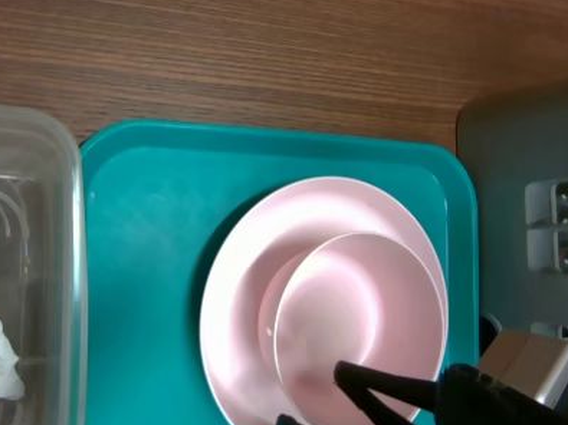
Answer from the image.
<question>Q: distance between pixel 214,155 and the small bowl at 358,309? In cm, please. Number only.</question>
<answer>15.0</answer>
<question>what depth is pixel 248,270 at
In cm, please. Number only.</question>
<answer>30.2</answer>
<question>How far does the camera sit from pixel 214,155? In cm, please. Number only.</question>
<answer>30.0</answer>
